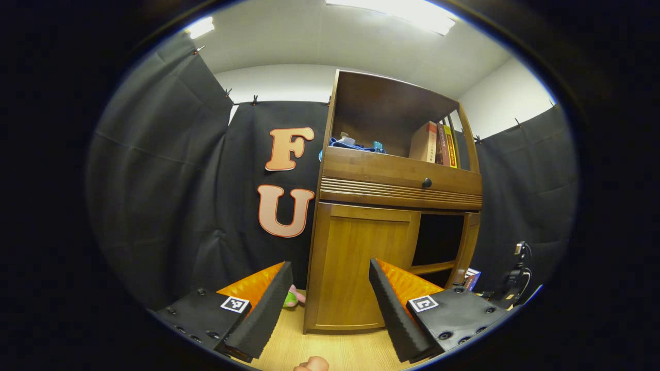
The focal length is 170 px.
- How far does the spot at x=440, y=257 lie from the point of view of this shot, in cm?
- It's roughly 40.2 cm from the lens.
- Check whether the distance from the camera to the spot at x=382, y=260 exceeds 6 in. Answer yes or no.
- yes
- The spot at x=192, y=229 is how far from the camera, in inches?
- 23.5 in or so.
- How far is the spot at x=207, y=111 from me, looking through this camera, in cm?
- Maybe 64.8 cm.
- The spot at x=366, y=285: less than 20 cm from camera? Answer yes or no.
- no
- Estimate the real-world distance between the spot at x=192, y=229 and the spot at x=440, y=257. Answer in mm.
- Close to 1068 mm.
